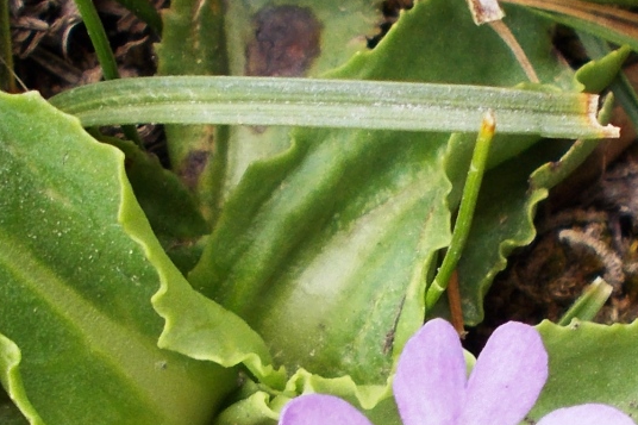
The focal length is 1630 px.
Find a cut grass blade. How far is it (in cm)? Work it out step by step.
Pixel: (332, 105)
Edges: (51, 100), (613, 129)
Size in the image = sqrt((613 - 51)^2 + (129 - 100)^2) = 563 px
Physical size: about 2.8 cm
Distance = focal length * physical size / size in the image = 1630 * 2.8 / 563 = 8.1 cm
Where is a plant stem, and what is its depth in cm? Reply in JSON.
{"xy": [464, 208], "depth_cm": 7.8}
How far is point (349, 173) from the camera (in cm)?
8.3
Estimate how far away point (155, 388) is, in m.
0.08
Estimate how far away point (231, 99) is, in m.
0.08
